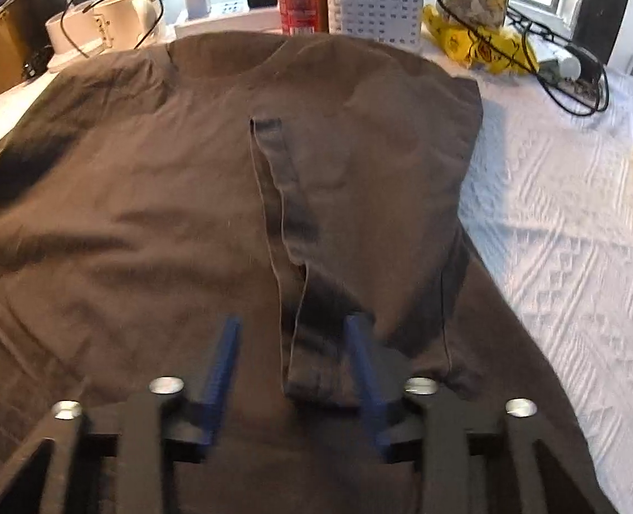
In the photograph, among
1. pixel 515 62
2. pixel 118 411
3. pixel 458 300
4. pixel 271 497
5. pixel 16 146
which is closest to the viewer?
pixel 118 411

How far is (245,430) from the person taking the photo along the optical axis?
12.9 centimetres

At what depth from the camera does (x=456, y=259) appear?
160mm

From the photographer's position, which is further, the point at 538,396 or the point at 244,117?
the point at 244,117

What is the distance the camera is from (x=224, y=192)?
0.197 m

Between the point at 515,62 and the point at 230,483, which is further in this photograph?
the point at 515,62

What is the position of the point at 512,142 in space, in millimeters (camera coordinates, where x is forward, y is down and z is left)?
(220, -83, -151)

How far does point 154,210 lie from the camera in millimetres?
192

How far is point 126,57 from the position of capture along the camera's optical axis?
25.5 cm

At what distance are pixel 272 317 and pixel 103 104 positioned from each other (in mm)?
244

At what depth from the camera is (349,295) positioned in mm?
156

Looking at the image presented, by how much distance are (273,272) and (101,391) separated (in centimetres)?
10.8

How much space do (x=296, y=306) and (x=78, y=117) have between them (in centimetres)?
25.1

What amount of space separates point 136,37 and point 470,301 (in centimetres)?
46.3

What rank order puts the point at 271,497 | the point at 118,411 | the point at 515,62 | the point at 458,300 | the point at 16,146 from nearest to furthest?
the point at 118,411
the point at 271,497
the point at 458,300
the point at 16,146
the point at 515,62

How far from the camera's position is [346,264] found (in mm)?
167

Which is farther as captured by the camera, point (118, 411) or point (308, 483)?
point (308, 483)

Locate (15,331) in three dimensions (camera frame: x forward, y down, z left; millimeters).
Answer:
(145, 50, 179)

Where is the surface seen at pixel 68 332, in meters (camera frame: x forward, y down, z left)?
(0.150, 0.045, 0.134)

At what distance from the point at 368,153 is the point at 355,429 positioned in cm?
15.5

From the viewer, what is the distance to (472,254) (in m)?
0.162

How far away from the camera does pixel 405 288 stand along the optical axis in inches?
6.17

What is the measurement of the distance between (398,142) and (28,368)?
0.850 ft
